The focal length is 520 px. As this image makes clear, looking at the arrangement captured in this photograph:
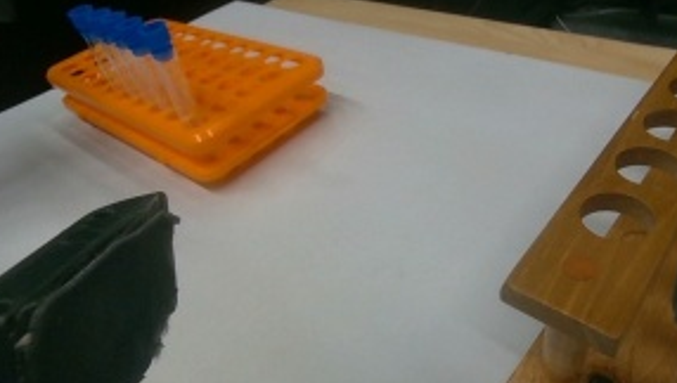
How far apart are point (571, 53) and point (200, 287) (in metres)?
0.377

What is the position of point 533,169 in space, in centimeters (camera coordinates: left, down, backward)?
(-12.3, -1.4, -31.4)

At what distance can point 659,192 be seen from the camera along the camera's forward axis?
0.165m

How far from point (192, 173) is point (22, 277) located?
0.964 ft

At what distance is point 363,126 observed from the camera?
390 millimetres

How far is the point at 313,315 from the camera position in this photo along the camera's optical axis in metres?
0.264

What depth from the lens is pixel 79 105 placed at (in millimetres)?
455

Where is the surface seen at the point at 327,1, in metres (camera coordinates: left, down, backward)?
(0.013, -0.252, -0.676)

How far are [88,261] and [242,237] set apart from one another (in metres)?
0.253

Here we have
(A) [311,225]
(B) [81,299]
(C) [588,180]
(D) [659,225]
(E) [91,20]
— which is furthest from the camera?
(E) [91,20]

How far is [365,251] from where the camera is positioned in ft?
0.954

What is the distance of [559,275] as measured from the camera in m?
0.149

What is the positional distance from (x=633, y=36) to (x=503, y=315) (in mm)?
1759

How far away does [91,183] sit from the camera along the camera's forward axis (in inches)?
15.82

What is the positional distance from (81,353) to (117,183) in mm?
356

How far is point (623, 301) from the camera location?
13.8cm

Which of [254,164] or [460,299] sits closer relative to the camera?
[460,299]

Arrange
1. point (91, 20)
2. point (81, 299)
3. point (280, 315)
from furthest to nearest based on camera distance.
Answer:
point (91, 20) > point (280, 315) > point (81, 299)

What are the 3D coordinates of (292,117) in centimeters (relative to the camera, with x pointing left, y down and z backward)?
(3.4, -5.6, -38.5)

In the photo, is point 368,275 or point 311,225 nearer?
point 368,275

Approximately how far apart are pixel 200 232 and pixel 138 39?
0.123 meters

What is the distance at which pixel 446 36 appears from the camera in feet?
1.733

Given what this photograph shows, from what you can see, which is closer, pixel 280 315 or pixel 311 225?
pixel 280 315
